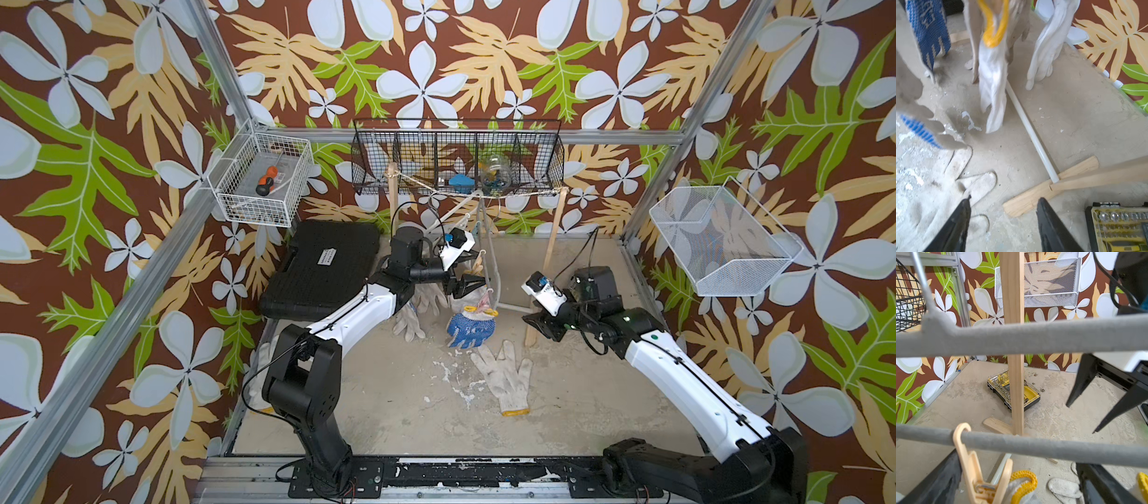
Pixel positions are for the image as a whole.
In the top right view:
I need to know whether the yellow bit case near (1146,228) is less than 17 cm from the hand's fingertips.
No

